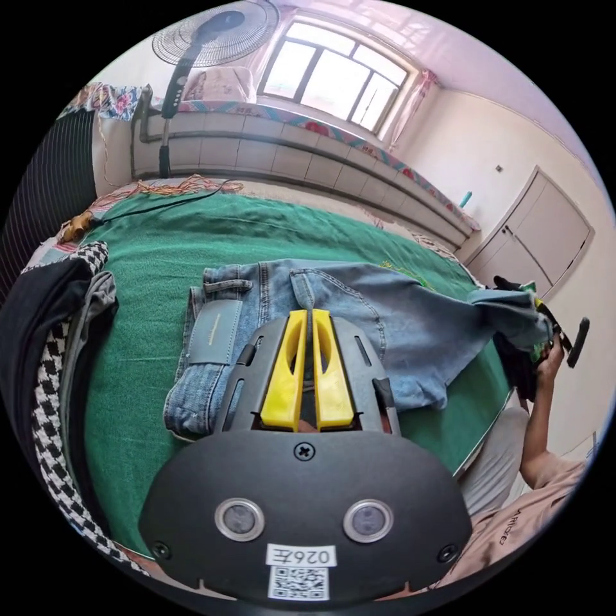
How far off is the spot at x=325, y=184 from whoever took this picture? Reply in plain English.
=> Roughly 1118 millimetres from the viewpoint.
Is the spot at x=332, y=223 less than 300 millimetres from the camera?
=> no
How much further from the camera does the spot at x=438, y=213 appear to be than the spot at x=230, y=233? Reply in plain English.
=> That's about 1084 millimetres.
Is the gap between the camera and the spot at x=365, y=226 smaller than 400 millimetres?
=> no
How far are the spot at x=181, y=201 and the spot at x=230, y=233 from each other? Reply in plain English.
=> ~203 millimetres
